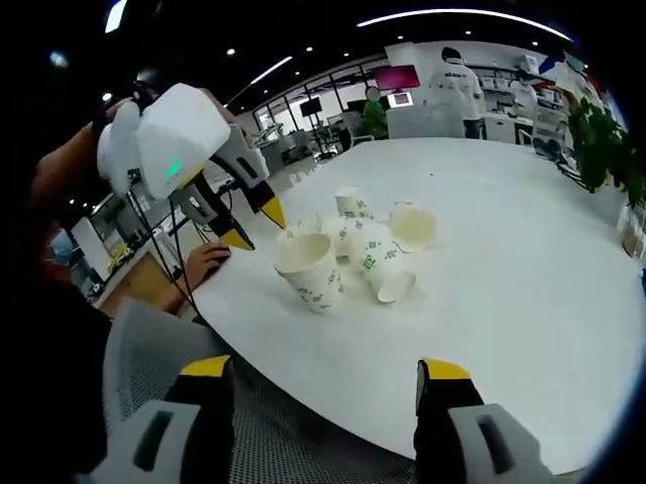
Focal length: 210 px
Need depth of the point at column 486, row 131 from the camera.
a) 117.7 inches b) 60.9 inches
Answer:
b
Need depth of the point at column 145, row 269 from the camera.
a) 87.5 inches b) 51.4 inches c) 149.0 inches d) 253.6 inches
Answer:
b
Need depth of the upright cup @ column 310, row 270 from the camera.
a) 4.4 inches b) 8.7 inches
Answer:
b
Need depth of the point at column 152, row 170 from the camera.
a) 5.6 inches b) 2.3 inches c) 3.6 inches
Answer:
c
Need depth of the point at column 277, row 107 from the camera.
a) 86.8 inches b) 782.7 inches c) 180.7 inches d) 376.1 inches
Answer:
c
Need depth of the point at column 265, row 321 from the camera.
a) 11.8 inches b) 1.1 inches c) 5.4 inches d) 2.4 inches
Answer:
a
